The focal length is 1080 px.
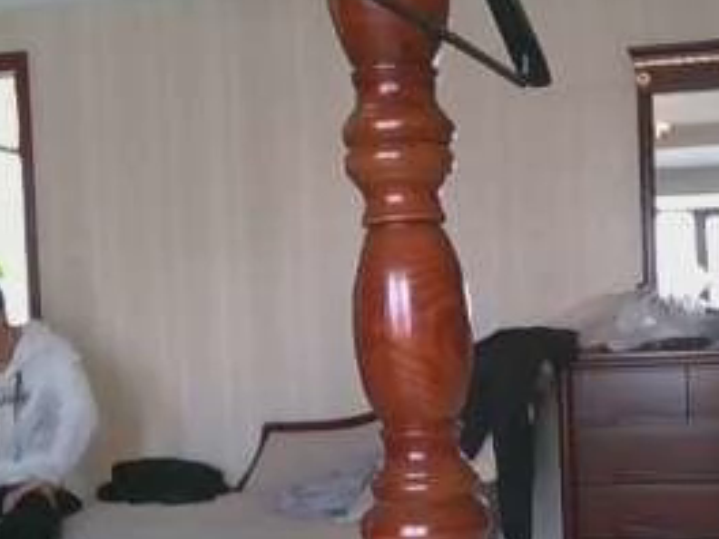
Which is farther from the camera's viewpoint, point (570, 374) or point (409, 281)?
point (570, 374)

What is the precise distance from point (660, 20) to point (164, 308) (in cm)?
213.7

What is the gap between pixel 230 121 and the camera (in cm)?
426.2

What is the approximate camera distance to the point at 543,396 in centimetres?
336.8

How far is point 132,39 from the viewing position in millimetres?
4426

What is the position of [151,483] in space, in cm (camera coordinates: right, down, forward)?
(-74.2, 77.8, 400.1)

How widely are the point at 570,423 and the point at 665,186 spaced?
2.995ft

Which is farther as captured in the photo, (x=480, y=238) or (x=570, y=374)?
(x=480, y=238)

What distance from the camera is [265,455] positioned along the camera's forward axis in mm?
4024

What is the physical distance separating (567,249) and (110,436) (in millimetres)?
1950

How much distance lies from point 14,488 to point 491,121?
2.005m

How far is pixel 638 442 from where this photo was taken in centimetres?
316.9

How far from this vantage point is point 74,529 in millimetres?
3604

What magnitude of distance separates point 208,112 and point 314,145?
0.449 m

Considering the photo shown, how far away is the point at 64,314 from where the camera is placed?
4486 mm

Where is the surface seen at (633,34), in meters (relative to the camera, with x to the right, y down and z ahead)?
(0.945, -0.815, 3.716)

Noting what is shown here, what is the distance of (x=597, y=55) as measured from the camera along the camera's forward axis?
375.7 cm

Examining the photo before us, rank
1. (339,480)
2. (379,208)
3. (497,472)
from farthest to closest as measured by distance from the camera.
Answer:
(339,480), (497,472), (379,208)

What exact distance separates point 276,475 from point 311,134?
49.52 inches

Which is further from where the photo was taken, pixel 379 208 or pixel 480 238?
pixel 480 238

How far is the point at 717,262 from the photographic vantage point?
351.4 cm

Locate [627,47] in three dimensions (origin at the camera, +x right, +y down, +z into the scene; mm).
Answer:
(927, -769, 3719)

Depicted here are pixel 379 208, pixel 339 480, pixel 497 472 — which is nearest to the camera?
pixel 379 208
